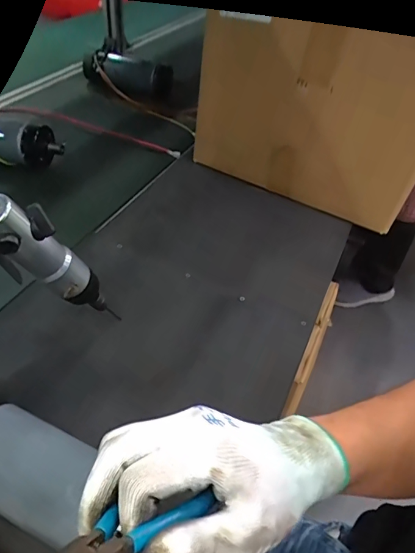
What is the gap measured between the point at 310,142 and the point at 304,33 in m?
0.155

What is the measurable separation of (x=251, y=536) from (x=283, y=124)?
554 mm

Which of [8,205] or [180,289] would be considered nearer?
[8,205]

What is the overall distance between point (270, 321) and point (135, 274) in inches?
7.99

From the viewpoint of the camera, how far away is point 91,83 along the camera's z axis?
108.5 centimetres

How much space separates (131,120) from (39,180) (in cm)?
36.5

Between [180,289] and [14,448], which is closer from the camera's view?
[14,448]

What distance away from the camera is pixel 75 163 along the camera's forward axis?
80.6 centimetres

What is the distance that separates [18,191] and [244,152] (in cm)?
41.0

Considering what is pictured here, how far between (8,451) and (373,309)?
1.658 meters

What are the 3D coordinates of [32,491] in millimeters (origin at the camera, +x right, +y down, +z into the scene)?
(-133, 163, 317)

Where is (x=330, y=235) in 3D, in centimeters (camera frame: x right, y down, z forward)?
(22.8, -7.6, 77.4)

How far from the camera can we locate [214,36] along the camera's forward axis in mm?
650

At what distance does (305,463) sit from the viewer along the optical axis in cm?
26.8

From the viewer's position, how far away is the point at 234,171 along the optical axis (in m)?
0.807

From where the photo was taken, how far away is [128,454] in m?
0.228

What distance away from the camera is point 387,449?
0.318 m

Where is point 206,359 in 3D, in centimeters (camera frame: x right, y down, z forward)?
(-0.1, 10.8, 54.4)

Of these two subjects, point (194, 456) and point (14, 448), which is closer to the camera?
point (194, 456)

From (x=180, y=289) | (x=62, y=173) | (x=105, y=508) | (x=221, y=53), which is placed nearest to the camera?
(x=105, y=508)

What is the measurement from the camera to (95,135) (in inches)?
33.29

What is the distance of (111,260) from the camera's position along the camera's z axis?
0.606 m

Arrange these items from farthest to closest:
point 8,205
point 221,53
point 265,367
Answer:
point 221,53 > point 265,367 > point 8,205
